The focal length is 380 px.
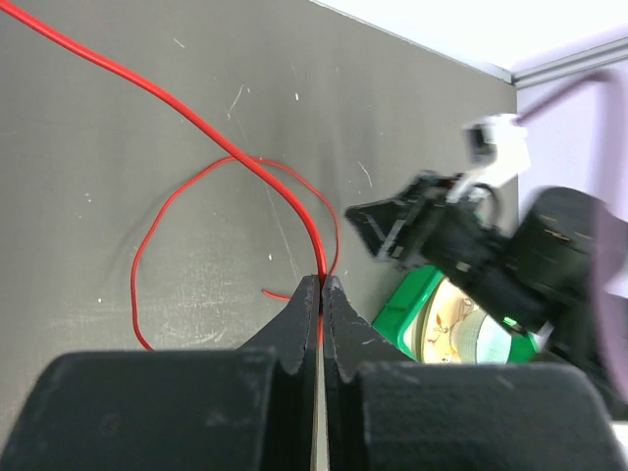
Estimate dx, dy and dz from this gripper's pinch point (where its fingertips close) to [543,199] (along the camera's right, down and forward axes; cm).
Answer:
(15.5, -4.4, 11.5)

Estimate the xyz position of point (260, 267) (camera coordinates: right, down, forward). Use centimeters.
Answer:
(-6.4, 3.4, 41.7)

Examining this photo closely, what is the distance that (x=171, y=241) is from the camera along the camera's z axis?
0.358m

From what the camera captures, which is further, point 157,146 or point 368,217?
point 368,217

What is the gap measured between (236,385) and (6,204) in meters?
0.340

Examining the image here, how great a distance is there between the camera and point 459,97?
0.650 meters

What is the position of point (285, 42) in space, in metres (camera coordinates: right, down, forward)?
(-0.039, -0.220, 0.434)

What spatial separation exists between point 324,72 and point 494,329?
0.437 m

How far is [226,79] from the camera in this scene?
1.278ft

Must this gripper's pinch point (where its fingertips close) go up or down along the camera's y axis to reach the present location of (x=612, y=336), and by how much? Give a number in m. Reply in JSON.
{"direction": "down", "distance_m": 0.049}

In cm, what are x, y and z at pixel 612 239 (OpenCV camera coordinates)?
(18.5, 0.2, 23.9)

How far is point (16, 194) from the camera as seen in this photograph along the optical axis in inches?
11.29

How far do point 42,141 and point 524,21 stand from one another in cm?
64.5

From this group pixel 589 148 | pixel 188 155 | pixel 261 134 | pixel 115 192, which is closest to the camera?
pixel 115 192

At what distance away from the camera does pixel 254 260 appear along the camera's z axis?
41.2 centimetres

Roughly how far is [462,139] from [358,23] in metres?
0.273

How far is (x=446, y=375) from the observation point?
33mm

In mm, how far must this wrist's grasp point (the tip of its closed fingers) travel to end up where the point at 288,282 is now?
293

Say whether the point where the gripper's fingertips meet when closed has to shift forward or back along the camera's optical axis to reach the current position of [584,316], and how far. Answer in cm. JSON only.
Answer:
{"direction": "forward", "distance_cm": 11.4}

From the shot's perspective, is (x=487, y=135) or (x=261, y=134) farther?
(x=261, y=134)

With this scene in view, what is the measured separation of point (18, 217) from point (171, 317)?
0.146 m

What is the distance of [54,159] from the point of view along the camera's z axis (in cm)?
30.1

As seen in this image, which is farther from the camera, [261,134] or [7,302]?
[261,134]

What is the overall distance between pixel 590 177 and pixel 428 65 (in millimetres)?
393

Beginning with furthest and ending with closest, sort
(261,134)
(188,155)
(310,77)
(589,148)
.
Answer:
(589,148), (310,77), (261,134), (188,155)

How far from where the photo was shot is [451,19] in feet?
1.836

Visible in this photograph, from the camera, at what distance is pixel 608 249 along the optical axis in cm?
23.9
